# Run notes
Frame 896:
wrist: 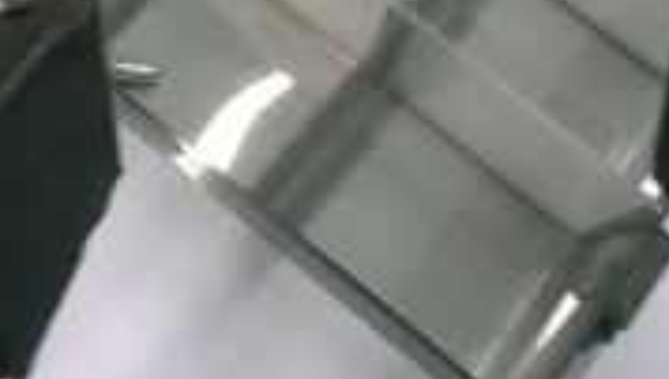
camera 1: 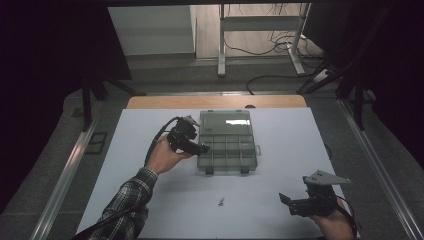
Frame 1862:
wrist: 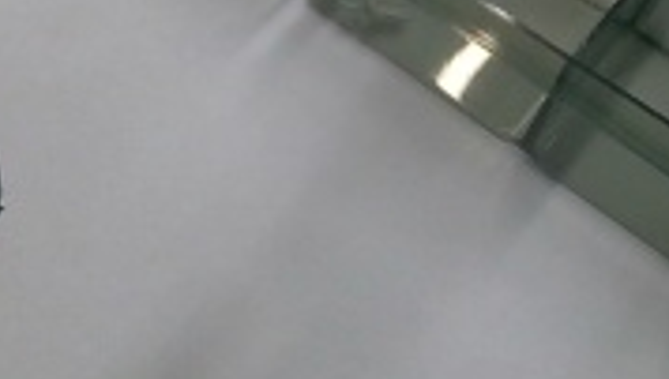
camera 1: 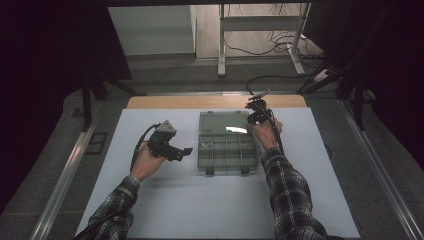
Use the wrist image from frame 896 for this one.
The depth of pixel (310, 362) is 7 inches.
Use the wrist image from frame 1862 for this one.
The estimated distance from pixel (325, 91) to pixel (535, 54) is 2 inches.
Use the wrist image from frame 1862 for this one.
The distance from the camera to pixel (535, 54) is 6 inches.
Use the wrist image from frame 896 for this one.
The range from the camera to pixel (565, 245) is 8 inches.
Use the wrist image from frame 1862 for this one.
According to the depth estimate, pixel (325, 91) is 7 inches from the camera.
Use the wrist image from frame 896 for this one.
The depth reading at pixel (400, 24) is 6 inches.
